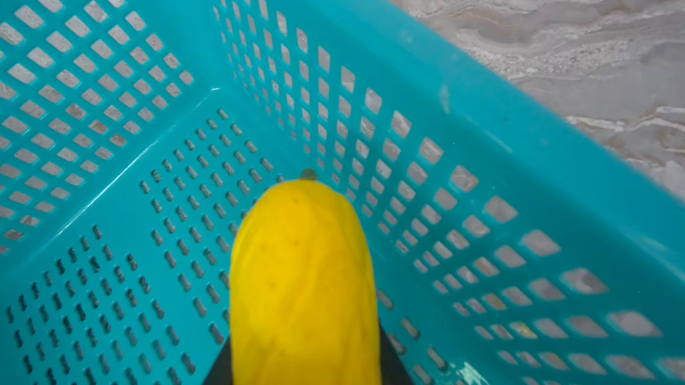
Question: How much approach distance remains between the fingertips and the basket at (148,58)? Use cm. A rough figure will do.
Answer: Estimated 12 centimeters.

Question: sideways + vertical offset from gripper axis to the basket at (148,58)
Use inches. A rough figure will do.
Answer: Move the gripper 4 inches left and 2 inches up.

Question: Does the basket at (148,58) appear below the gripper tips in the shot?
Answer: No.

